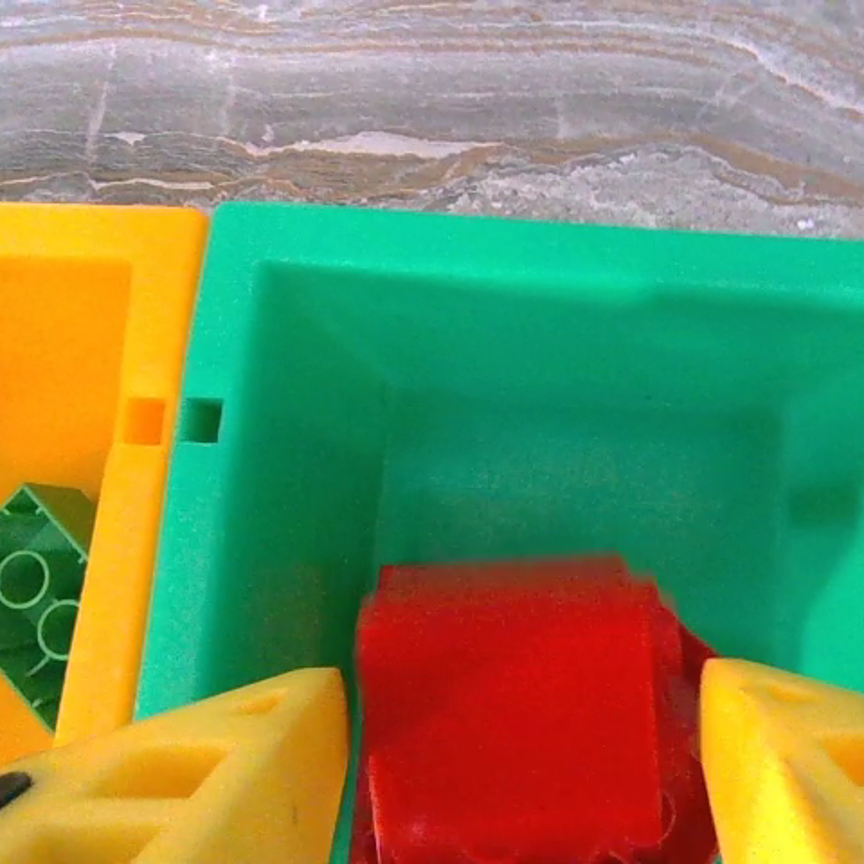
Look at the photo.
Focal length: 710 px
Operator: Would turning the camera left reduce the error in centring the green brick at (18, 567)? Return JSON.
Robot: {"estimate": "yes"}
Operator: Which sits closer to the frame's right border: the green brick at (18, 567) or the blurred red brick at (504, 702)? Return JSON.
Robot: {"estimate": "the blurred red brick"}
